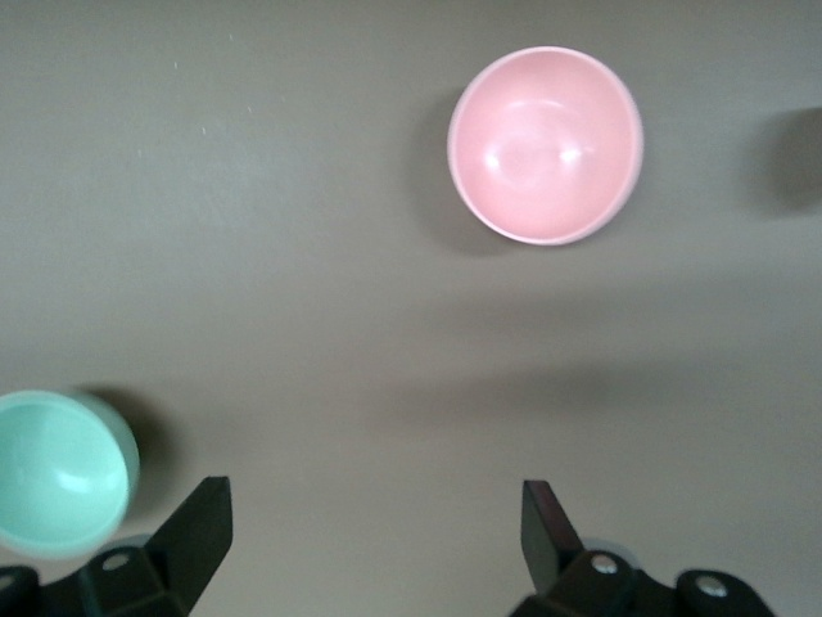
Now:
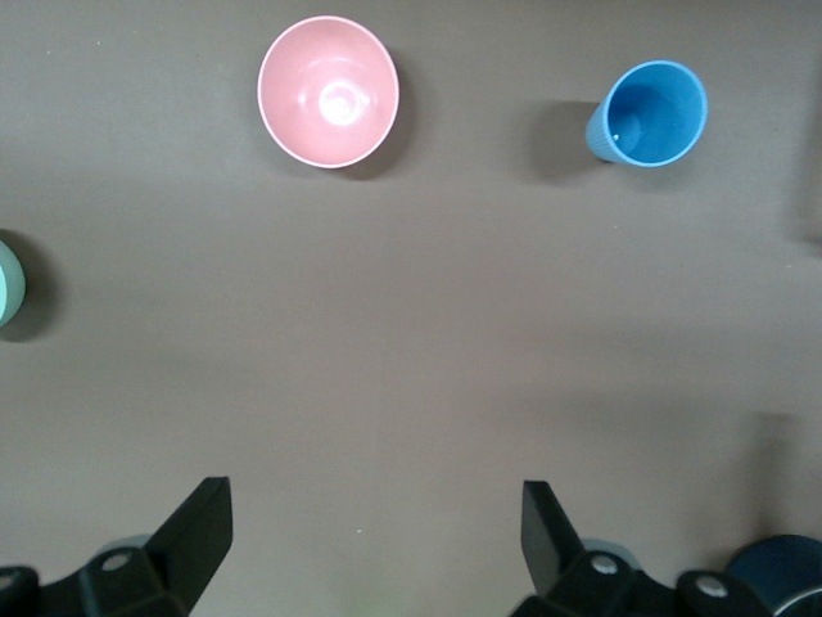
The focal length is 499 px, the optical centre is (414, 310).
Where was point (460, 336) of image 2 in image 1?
[709, 419]
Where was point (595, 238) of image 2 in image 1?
out of view
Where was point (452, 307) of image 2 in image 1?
[696, 385]
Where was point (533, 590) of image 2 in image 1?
on the gripper
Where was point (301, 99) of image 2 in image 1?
[488, 158]
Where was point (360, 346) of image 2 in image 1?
[584, 454]
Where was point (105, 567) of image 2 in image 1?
on the gripper
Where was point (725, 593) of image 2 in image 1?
on the gripper
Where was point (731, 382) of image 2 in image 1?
out of view
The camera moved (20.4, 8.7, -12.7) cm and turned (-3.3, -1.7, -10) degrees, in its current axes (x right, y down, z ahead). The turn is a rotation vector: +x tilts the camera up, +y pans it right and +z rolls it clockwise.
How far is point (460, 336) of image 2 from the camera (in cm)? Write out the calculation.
Match in image 1: (709, 419)
Lens distortion: small
Without the rotation = (709, 419) rotated by (3.3, 1.7, 10) degrees = (704, 442)
Shift in x = 704 - 460 = 244 px
Pixels from centre = 704 - 414 = 290 px
Depth = (focal length * move right - pixels from centre * move ahead) / shift = (499 * 20.4 - 290 * (-12.7)) / 244 = (10179.6 - (-3683)) / 244 = 13862.6 / 244 = 56.8 cm
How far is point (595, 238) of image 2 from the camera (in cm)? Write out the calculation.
Match in image 1: out of view, so can't triangulate
Estimated depth: about 53.1 cm
